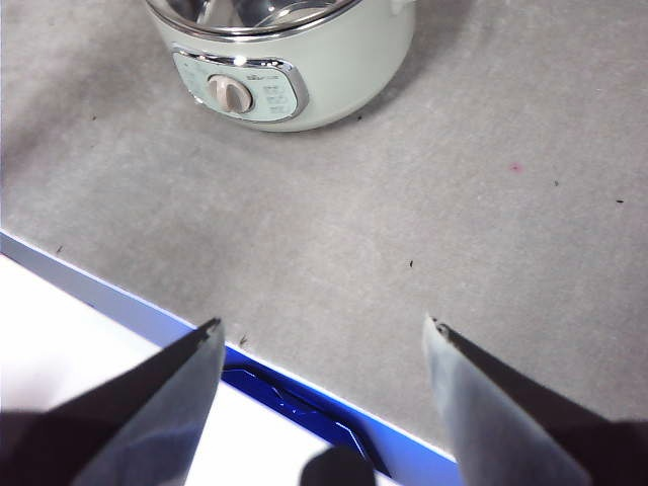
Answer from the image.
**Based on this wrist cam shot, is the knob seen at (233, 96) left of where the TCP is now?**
Yes.

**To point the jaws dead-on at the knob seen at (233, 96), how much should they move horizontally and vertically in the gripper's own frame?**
8.4 cm to the left, 4.6 cm up.

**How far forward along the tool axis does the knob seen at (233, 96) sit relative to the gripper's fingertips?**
29.6 cm.

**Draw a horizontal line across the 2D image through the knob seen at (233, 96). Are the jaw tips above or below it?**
Below.

